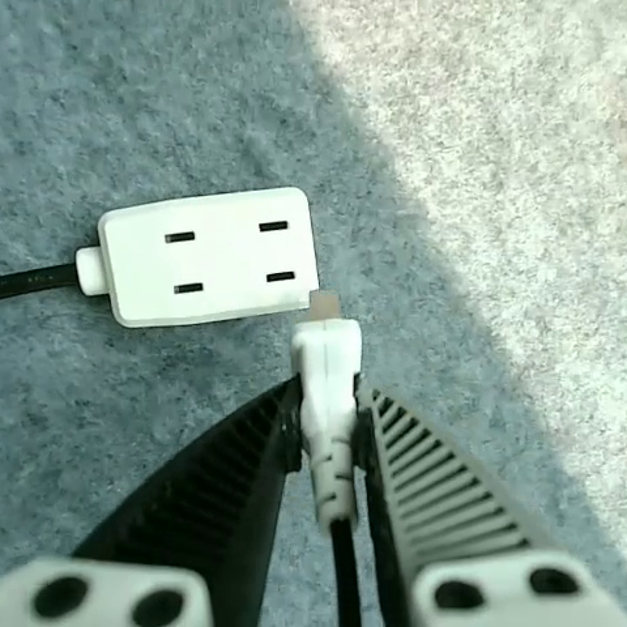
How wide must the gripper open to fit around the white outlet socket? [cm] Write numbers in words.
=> three centimetres
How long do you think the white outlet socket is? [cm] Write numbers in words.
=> six centimetres
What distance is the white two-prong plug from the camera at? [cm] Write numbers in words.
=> twelve centimetres
